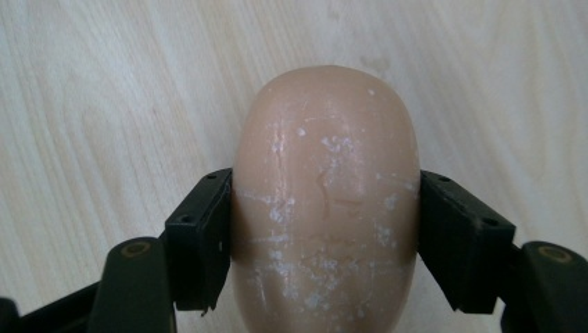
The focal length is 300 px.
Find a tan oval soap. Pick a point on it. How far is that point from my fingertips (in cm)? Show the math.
Where the fingertips would meet: pixel (317, 183), depth ≈ 11.2 cm
Tan oval soap: pixel (325, 203), depth ≈ 7.3 cm
Ahead = object depth − fingertip depth = 7.3 − 11.2 = -3.9 cm
Right of the fingertips ≈ -0.1 cm
Down from the fingertips ≈ 0.2 cm
Distance = √(ahead² + right² + down²) = √((-3.9)² + (-0.1)² + 0.2²) = 3.9 cm
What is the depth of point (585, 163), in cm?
13.4
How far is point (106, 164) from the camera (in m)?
0.120
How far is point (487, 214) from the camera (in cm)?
6.8
